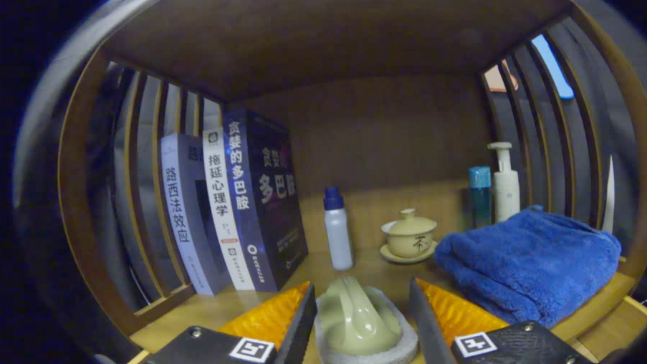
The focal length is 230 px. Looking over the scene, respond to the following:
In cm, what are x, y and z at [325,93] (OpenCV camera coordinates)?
(-0.1, -19.3, 41.8)

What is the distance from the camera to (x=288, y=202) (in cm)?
37.7

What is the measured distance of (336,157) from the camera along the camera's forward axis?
0.417 meters

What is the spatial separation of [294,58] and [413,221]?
0.337 m

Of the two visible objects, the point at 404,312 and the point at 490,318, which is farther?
the point at 404,312

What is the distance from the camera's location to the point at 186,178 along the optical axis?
10.84 inches

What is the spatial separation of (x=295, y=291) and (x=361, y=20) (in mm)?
336

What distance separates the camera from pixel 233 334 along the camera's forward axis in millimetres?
77

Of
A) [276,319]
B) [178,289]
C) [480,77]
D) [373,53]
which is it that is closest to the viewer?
[276,319]

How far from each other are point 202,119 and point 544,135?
555 millimetres

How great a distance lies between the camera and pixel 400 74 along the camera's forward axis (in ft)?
1.296

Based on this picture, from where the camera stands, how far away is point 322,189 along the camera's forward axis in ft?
1.380

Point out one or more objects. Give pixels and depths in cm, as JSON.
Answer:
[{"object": "blue towel", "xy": [529, 264], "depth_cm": 12.2}]

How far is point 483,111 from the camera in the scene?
14.65 inches

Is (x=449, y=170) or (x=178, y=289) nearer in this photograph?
(x=178, y=289)

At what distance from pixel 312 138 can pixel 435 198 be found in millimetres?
257

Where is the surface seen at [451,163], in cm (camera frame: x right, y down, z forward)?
(23.3, -4.4, 38.7)

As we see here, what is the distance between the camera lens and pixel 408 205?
0.400m
